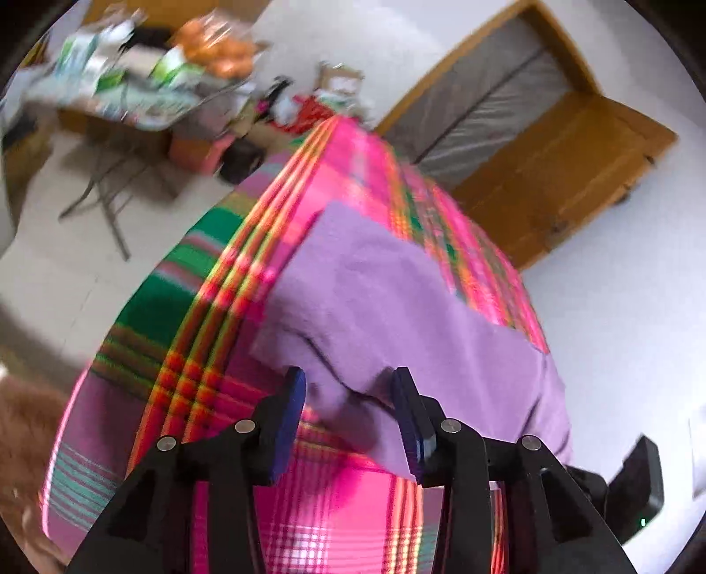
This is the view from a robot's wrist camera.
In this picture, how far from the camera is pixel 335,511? 11.2 centimeters.
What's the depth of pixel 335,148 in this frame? 34.8 centimeters.
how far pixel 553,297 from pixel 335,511 148.0 centimeters.
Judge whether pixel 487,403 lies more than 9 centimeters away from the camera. Yes.
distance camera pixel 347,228 18.7 centimeters.
